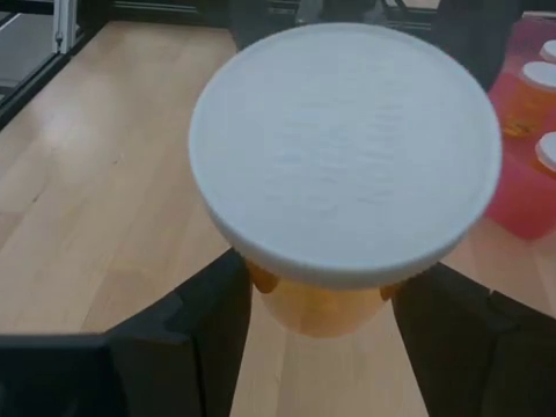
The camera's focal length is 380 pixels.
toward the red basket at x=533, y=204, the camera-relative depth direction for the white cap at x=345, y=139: farther
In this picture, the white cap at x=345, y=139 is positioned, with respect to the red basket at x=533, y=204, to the left.
